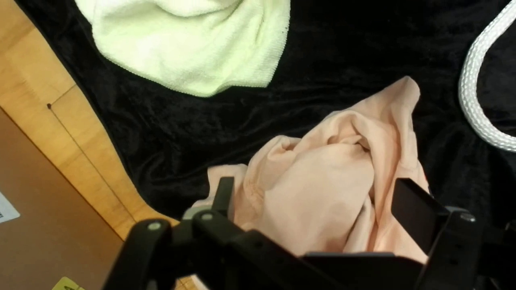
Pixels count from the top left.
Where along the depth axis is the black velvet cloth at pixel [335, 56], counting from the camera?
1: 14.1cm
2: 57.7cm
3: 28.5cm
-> 3
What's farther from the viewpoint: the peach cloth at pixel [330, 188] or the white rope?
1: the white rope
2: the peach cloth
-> 1
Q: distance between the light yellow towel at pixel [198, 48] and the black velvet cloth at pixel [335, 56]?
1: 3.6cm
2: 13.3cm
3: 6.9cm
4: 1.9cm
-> 2
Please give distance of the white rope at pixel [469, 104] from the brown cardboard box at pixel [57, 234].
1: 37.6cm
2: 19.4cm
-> 1
